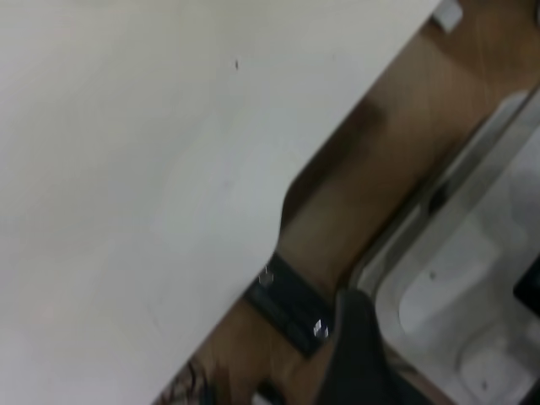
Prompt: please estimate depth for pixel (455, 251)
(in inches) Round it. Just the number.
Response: 32

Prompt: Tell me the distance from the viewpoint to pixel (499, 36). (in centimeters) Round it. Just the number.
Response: 118

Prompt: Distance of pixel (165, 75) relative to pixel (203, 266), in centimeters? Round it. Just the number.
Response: 15

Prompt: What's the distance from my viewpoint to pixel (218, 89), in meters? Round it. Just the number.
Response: 0.40

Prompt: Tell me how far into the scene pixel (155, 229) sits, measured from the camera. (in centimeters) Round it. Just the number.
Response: 39

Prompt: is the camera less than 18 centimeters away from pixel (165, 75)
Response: no

